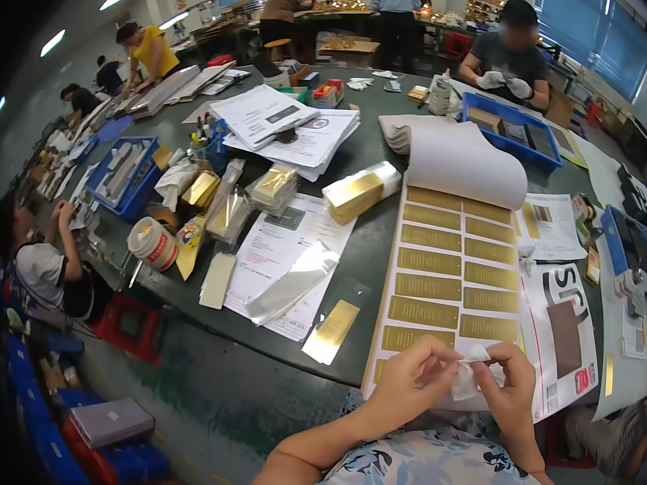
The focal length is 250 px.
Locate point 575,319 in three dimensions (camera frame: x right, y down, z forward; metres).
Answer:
(0.547, 0.170, 0.308)

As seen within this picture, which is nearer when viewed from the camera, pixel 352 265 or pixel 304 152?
pixel 352 265

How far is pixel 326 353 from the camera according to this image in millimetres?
391

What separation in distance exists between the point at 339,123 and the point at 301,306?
1.424 ft

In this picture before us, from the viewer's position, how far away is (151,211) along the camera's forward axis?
1.760 ft

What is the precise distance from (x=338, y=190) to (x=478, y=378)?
1.304 ft

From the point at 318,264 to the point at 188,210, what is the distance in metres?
0.385

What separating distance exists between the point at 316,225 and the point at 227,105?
0.501 m

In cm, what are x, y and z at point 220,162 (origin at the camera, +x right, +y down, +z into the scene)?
(-29.3, -22.4, 63.3)

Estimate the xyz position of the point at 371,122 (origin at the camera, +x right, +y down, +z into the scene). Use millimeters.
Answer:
(135, -361, 673)

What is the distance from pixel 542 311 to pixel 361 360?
389 millimetres

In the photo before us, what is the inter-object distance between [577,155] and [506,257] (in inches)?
30.30

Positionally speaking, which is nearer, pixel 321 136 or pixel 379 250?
pixel 379 250

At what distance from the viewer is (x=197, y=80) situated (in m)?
1.007

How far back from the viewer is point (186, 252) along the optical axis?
529 mm

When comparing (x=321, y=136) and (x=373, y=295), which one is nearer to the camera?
(x=373, y=295)

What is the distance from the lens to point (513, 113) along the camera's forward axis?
60.5cm

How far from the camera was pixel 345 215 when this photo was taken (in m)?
0.494

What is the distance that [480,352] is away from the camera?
20.2 cm

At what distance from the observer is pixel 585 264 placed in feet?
1.184

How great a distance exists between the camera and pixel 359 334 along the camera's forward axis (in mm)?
404
